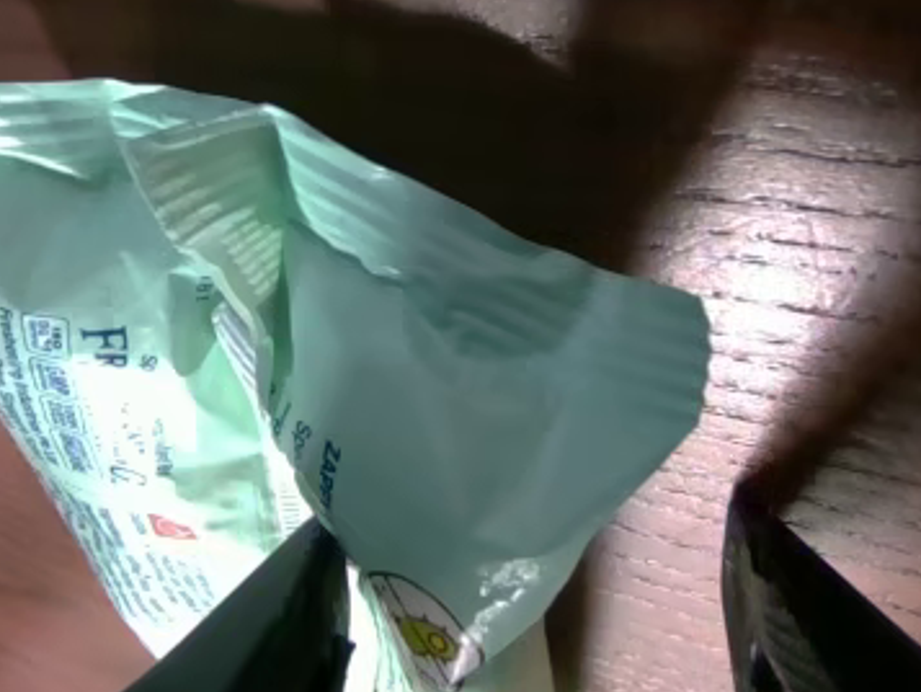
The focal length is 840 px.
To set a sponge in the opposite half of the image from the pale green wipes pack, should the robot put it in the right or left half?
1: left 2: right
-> 2
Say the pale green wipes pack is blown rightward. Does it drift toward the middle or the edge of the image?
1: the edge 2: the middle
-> 2
